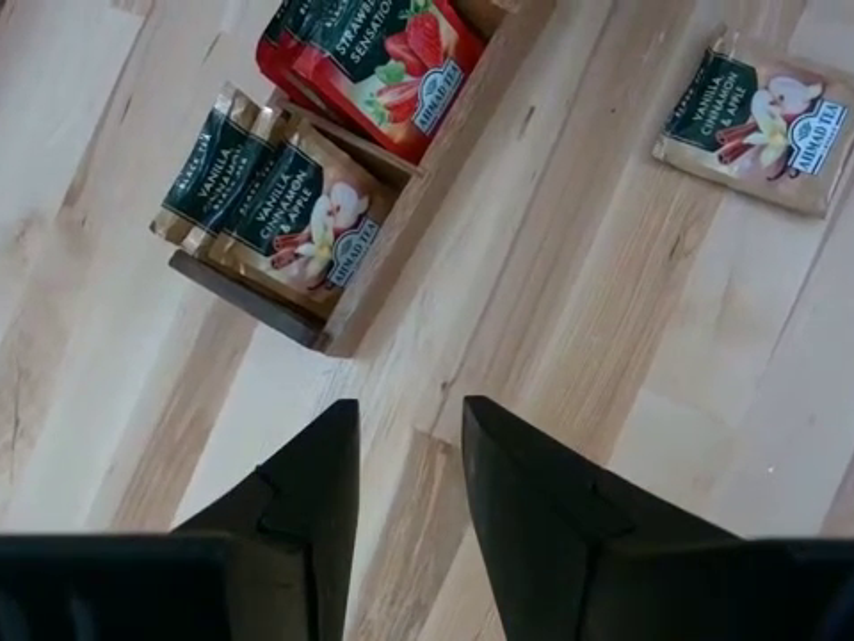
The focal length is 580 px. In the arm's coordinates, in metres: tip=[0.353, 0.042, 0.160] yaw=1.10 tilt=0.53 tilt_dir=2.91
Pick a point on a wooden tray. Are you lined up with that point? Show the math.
Wooden tray: pixel (340, 337)
Spot straight below the gripper: (434, 425)
Error right in the picture ≈ -0.036 m
Error up in the picture ≈ 0.036 m
Picture right, in the arm's axes = (cos(yaw), sin(yaw)) = (cos(1.10), sin(1.10)) = (0.454, 0.891)
Picture up, in the arm's axes = (-sin(yaw), cos(yaw)) = (-0.891, 0.454)
Move = error right × picture right + error up × picture up = -0.036 × (0.454, 0.891) + 0.036 × (-0.891, 0.454) = (-0.048, -0.016) m
Goal = tip + move = (0.353, 0.042) + (-0.048, -0.016) = (0.305, 0.026) m
Length of the move = √((-0.048)² + (-0.016)²) = 0.051 m
Lined up (within 0.02 m)? 0.051 ≥ 0.02, so no
